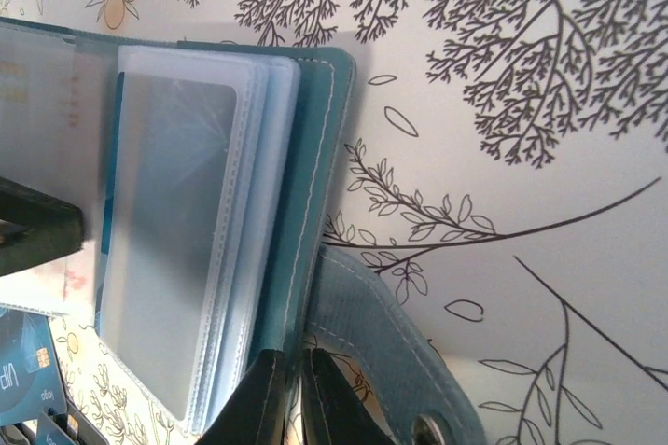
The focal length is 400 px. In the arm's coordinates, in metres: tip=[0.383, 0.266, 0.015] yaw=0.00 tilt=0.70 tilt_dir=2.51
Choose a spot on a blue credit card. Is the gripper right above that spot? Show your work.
Blue credit card: at (23, 384)
Going straight down, the gripper lands at: (299, 369)
Offset right in the picture ≈ -0.166 m
Offset up in the picture ≈ -0.048 m
Picture right, in the arm's axes = (cos(yaw), sin(yaw)) = (cos(0.00), sin(0.00)) = (1.000, 0.000)
Picture up, in the arm's axes = (-sin(yaw), cos(yaw)) = (0.000, 1.000)
Move = offset right × picture right + offset up × picture up = -0.166 × (1.000, 0.000) + (-0.048) × (0.000, 1.000) = (-0.166, -0.048) m
Goal = tip + move = (0.383, 0.266) + (-0.166, -0.048) = (0.217, 0.218) m
Length of the move = √((-0.166)² + (-0.048)²) = 0.173 m
Lined up (within 0.02 m)? 0.173 ≥ 0.02, so no
